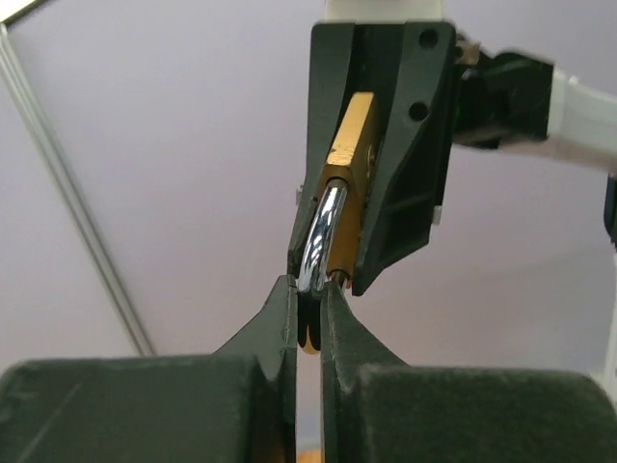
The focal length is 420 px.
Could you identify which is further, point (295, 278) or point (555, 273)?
point (555, 273)

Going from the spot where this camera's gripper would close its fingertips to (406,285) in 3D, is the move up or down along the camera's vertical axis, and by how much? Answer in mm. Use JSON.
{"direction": "down", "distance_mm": 76}

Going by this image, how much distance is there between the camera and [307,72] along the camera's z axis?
66.9 centimetres

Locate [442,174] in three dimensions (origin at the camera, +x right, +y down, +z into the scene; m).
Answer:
(0.060, -0.026, 0.188)

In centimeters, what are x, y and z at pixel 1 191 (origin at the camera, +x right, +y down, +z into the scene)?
(-52.7, -6.8, 71.5)

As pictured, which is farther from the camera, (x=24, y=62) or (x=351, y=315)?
(x=24, y=62)

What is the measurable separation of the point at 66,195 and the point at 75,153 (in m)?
0.082

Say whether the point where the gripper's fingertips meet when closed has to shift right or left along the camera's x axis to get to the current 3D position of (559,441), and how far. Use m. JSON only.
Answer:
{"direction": "right", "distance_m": 0.018}

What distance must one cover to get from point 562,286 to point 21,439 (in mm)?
777

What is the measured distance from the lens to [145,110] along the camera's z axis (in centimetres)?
74.7

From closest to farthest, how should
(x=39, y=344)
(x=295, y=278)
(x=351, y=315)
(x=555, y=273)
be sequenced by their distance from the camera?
(x=351, y=315), (x=295, y=278), (x=555, y=273), (x=39, y=344)

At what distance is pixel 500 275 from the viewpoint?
2.254ft

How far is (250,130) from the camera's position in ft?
2.349

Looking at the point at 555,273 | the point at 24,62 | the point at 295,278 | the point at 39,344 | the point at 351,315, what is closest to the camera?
the point at 351,315

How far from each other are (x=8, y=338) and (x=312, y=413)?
0.565 meters

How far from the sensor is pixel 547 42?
1.850ft

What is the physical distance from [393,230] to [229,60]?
609 mm

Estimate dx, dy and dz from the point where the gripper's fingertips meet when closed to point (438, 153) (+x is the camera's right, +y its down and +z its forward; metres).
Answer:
(0.053, -0.053, 0.026)

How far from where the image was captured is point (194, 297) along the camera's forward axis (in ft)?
2.760

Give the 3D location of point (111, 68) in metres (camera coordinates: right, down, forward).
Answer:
(-0.349, -0.289, 0.739)

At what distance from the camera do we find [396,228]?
173 mm

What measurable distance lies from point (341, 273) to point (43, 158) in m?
0.834

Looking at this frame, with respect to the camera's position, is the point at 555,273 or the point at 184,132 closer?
the point at 555,273

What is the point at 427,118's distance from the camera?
0.159m

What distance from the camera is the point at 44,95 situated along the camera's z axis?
78.4cm

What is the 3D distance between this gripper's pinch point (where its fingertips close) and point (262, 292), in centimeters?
66.7

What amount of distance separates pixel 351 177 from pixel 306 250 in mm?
29
